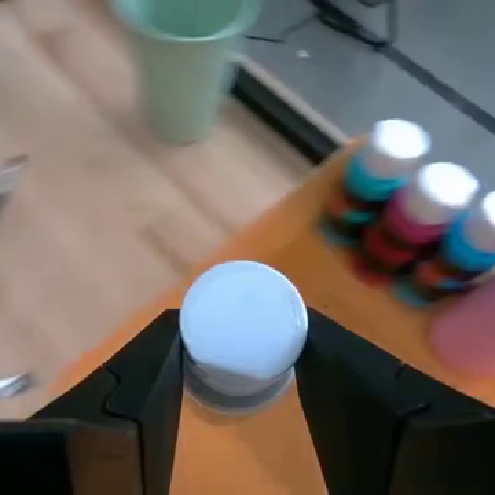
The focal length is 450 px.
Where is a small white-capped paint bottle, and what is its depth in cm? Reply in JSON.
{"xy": [244, 334], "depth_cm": 9.3}
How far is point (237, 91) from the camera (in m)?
0.372
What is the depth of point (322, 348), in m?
0.083
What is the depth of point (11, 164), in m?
0.332
